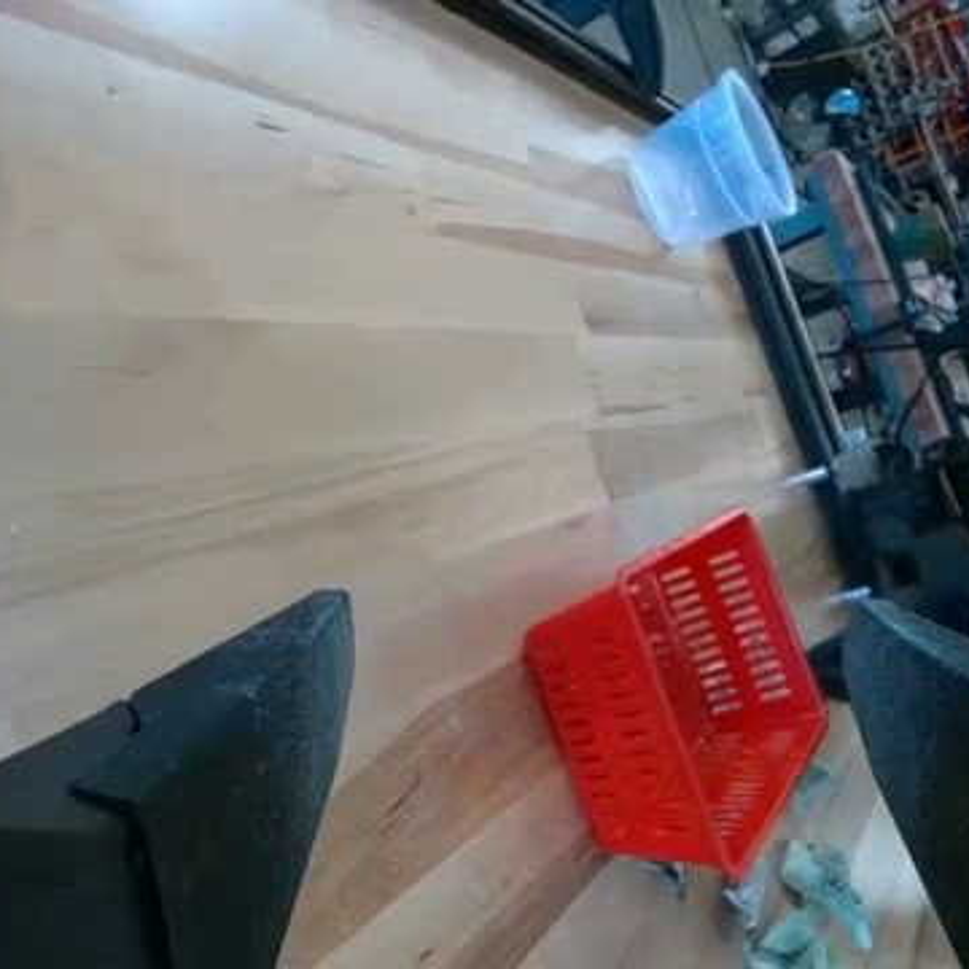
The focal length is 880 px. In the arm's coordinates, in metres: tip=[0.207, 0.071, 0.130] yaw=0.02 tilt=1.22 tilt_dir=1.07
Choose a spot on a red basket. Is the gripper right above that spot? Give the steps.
Red basket: at (722, 736)
Where the gripper would land: (31, 816)
Offset right in the picture ≈ 0.299 m
Offset up in the picture ≈ 0.095 m
Picture right, in the arm's axes = (cos(yaw), sin(yaw)) = (cos(0.02), sin(0.02)) = (1.000, 0.020)
Picture up, in the arm's axes = (-sin(yaw), cos(yaw)) = (-0.020, 1.000)
Move = offset right × picture right + offset up × picture up = 0.299 × (1.000, 0.020) + 0.095 × (-0.020, 1.000) = (0.297, 0.101) m
New position = tip + move = (0.207, 0.071) + (0.297, 0.101) = (0.504, 0.172) m
Length of the move = √(0.297² + 0.101²) = 0.314 m
Lined up (within 0.02 m)? 0.314 ≥ 0.02, so no
